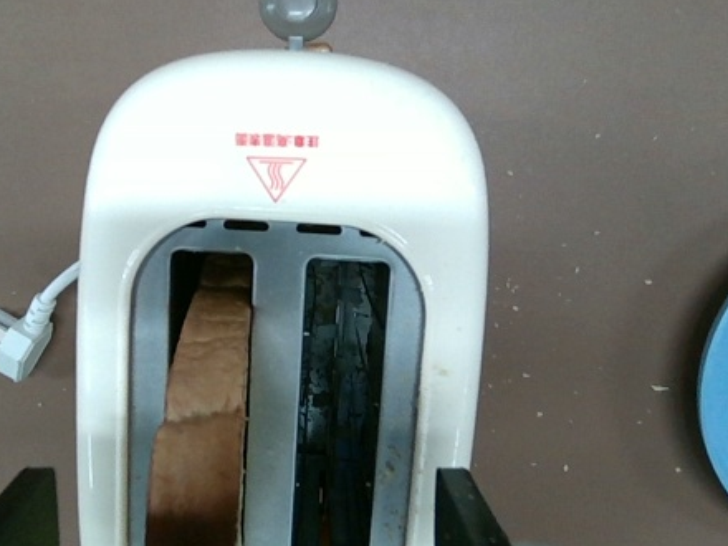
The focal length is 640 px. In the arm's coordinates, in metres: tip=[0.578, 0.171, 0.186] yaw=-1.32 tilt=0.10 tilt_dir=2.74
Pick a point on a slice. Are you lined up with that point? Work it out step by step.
Slice: pixel (202, 449)
Spot straight below the gripper: (248, 481)
Offset right in the image ≈ -0.007 m
Offset up in the image ≈ 0.021 m
Image right, in the arm's axes = (cos(yaw), sin(yaw)) = (cos(-1.32), sin(-1.32)) = (0.248, -0.969)
Image up, in the arm's axes = (-sin(yaw), cos(yaw)) = (0.969, 0.248)
Move = offset right × image right + offset up × image up = -0.007 × (0.248, -0.969) + 0.021 × (0.969, 0.248) = (0.019, 0.012) m
New position = tip + move = (0.578, 0.171) + (0.019, 0.012) = (0.597, 0.183) m
Length of the move = √(0.019² + 0.012²) = 0.022 m
Lined up (within 0.02 m)? 0.022 ≥ 0.02, so no
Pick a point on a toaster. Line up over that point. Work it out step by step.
Toaster: pixel (283, 215)
Spot straight below the gripper: (248, 481)
Offset right in the image ≈ 0.008 m
Offset up in the image ≈ 0.063 m
Image right, in the arm's axes = (cos(yaw), sin(yaw)) = (cos(-1.32), sin(-1.32)) = (0.248, -0.969)
Image up, in the arm's axes = (-sin(yaw), cos(yaw)) = (0.969, 0.248)
Move = offset right × image right + offset up × image up = 0.008 × (0.248, -0.969) + 0.063 × (0.969, 0.248) = (0.063, 0.008) m
New position = tip + move = (0.578, 0.171) + (0.063, 0.008) = (0.641, 0.179) m
Length of the move = √(0.063² + 0.008²) = 0.064 m
Lined up before moving (within 0.02 m)? 0.064 ≥ 0.02, so no
